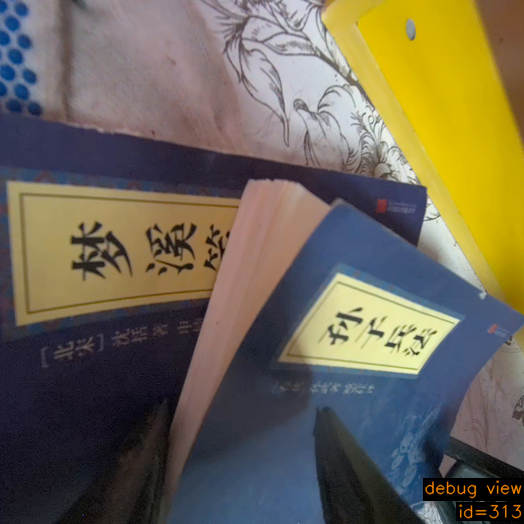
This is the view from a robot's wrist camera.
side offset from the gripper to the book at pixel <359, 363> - right 4.4 cm
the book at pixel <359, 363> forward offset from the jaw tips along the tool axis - 1.6 cm
